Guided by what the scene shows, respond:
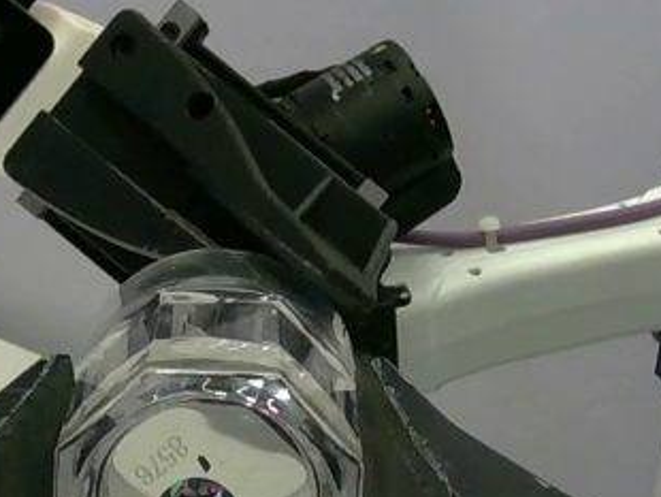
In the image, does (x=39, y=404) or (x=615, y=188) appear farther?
(x=615, y=188)

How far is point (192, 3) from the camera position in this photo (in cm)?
81.3

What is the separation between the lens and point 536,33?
0.75 m

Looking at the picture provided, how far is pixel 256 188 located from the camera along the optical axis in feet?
0.68

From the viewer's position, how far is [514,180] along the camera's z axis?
79.2cm

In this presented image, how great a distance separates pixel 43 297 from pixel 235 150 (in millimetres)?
806

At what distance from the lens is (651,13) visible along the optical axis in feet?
2.39

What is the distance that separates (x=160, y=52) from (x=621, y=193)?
62.9 centimetres

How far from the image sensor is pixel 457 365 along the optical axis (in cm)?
37.1

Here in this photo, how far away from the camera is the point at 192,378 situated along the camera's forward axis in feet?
0.43

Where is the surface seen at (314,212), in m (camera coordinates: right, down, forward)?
(-0.005, -0.010, 0.242)

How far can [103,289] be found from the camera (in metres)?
0.93

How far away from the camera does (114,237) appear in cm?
22.5

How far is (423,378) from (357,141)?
11.2 centimetres

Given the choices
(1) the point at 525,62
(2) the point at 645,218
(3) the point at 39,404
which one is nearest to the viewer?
(3) the point at 39,404

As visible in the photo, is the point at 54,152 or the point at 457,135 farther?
the point at 457,135

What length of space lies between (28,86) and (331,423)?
172 mm

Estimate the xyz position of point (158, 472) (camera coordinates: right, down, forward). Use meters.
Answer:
(-0.027, 0.035, 0.128)

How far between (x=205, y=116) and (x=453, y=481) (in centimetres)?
15.4

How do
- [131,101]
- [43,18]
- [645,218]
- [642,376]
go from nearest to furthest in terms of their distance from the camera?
[131,101], [43,18], [645,218], [642,376]

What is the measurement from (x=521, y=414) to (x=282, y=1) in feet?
1.57

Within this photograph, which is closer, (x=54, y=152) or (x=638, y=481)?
(x=54, y=152)

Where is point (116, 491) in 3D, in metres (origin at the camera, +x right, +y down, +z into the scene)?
(-0.034, 0.038, 0.127)
